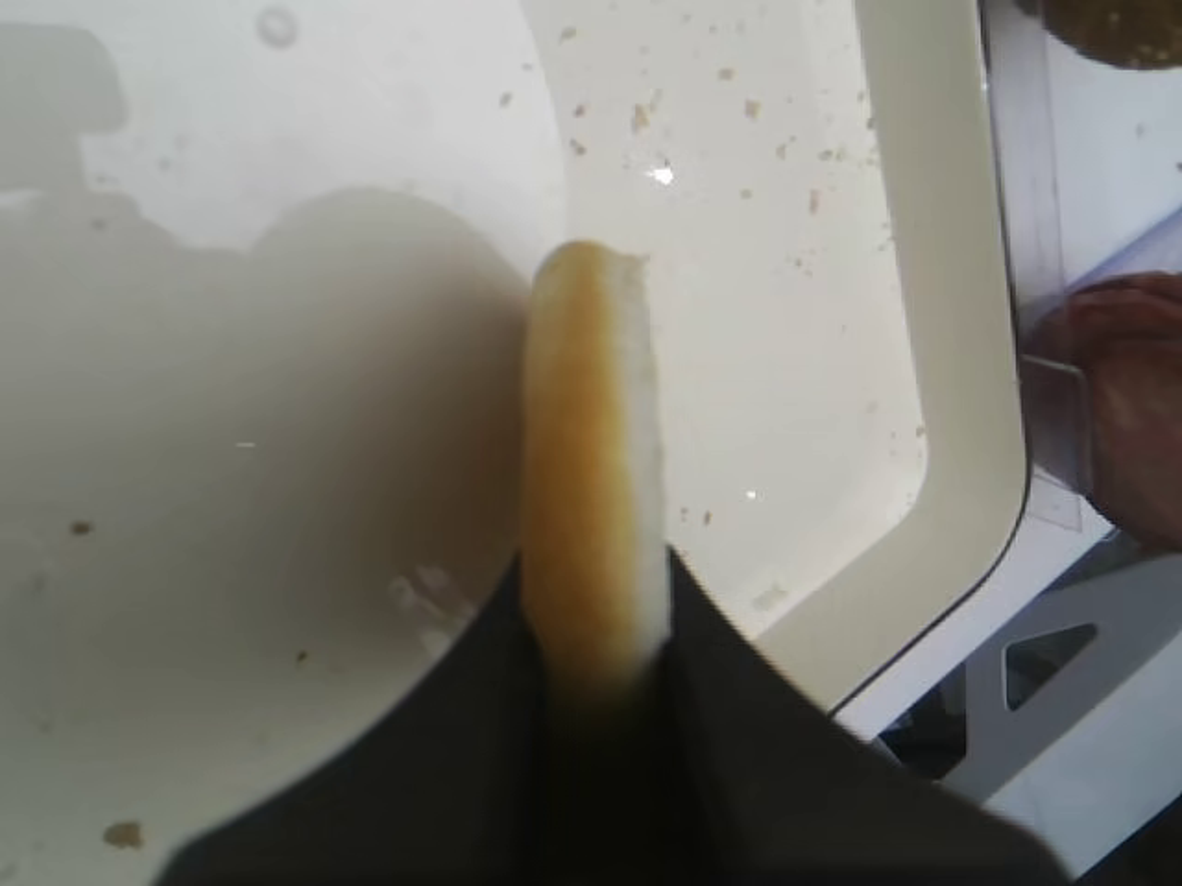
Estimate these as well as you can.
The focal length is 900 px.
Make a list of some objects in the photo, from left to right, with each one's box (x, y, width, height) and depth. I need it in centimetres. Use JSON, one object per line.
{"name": "white tray", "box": [0, 0, 1025, 884], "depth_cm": 14.6}
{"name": "clear plastic container", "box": [983, 0, 199, 528], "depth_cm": 25.3}
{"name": "reddish brown food item", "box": [1029, 273, 153, 275], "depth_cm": 21.7}

